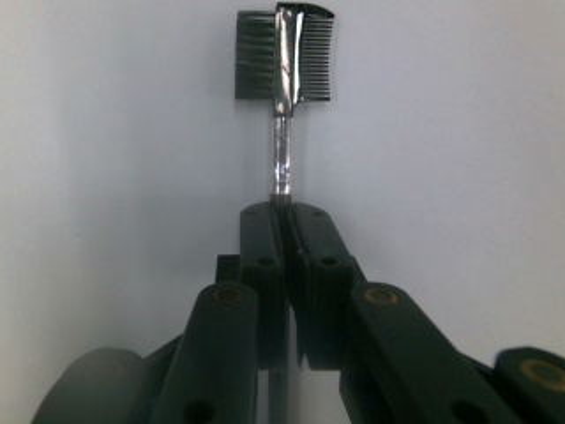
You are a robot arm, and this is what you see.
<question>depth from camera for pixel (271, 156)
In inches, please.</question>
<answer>4.2 inches</answer>
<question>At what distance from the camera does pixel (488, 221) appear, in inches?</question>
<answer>4.4 inches</answer>
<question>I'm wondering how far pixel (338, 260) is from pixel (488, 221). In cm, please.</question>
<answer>6.4 centimetres</answer>
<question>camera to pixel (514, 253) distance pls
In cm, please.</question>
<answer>11.4 centimetres</answer>
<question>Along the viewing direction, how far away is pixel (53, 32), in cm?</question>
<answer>10.2 centimetres</answer>
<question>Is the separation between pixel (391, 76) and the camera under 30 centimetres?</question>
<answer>Yep</answer>
